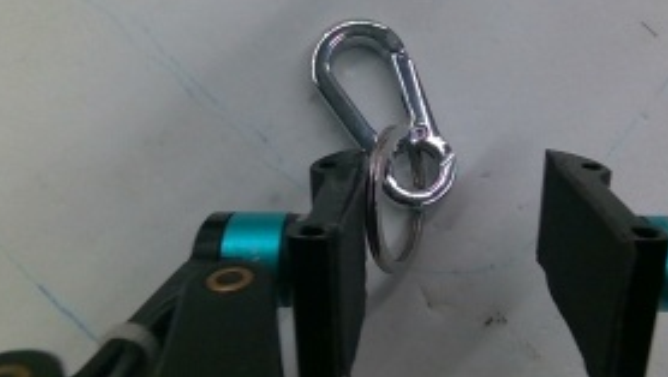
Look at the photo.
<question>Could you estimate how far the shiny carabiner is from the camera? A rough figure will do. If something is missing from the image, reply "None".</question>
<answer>around 12 centimeters</answer>
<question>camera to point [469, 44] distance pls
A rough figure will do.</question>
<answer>around 13 centimeters</answer>
